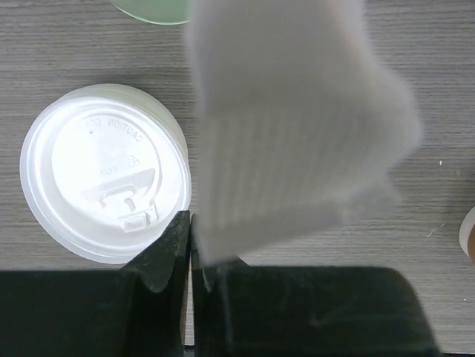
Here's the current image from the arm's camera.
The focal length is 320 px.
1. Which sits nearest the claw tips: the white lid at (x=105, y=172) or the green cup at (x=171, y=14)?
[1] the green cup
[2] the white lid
2
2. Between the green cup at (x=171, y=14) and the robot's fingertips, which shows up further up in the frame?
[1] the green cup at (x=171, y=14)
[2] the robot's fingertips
1
